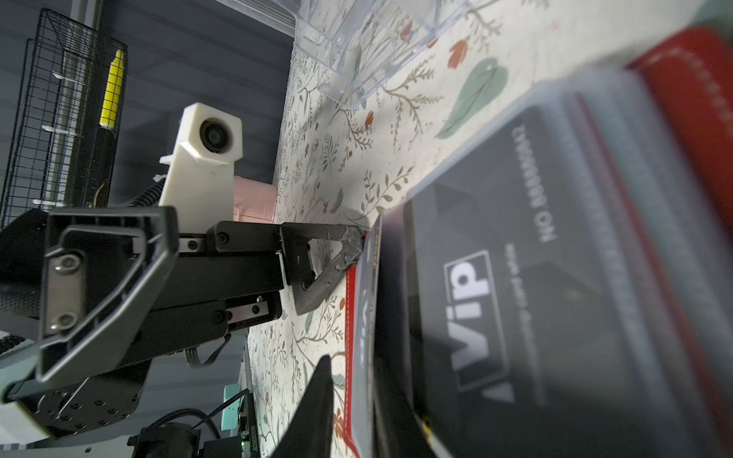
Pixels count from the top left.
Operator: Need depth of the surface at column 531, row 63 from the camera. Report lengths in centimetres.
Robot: 8.1 cm
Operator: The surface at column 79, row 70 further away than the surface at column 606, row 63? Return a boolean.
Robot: True
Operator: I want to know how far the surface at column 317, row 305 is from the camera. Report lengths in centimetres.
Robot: 18.5 cm
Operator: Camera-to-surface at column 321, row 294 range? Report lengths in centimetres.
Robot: 17.3 cm
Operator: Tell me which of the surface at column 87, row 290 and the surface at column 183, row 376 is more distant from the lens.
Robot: The surface at column 183, row 376
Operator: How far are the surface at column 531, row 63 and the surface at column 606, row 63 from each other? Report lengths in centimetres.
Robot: 2.1 cm
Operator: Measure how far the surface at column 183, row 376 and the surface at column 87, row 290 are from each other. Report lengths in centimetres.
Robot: 72.6 cm
